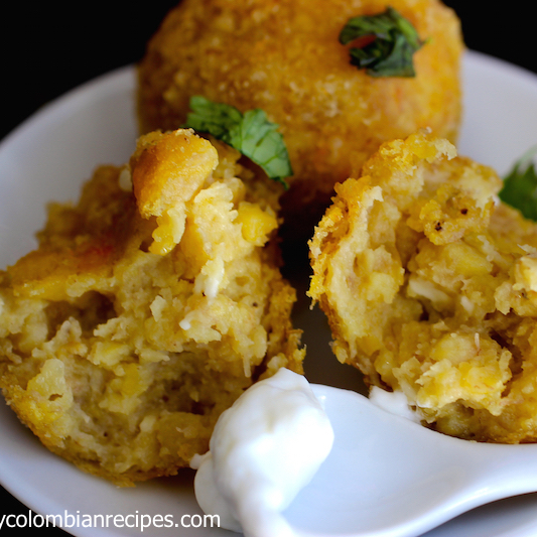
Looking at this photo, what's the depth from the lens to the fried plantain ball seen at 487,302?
15.2 cm.
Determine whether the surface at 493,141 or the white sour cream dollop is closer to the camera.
The white sour cream dollop.
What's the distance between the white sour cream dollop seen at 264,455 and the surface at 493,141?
11.5 cm.
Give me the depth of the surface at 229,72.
18.4 cm.
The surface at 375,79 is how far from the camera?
18.3 cm.
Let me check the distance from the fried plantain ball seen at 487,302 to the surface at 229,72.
6.7 cm.
